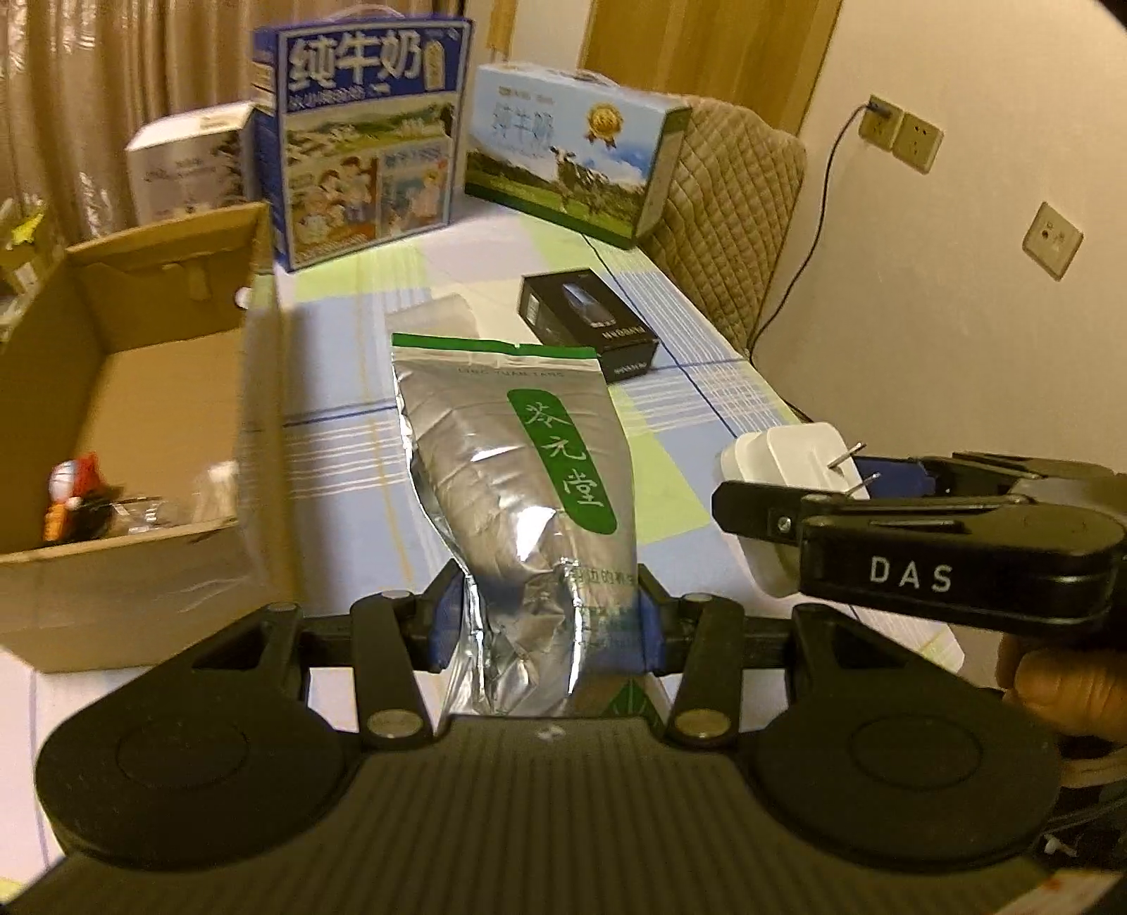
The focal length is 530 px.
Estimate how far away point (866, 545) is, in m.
0.099
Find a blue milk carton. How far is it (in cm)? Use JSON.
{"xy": [358, 103], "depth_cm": 43.1}
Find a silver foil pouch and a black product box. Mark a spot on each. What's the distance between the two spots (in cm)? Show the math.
Silver foil pouch: at (518, 455), depth: about 14.2 cm
Black product box: at (569, 310), depth: about 46.9 cm
Gap across the image: about 12.8 cm
Depth gap = 46.9 - 14.2 = 32.7 cm
Total distance = sqrt(gap across the image^2 + depth gap^2) = sqrt(12.8^2 + 32.7^2) = 35.1 cm
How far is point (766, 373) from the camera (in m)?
1.119
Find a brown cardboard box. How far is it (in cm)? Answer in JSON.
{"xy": [134, 357], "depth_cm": 39.3}
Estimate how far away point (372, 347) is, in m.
0.458
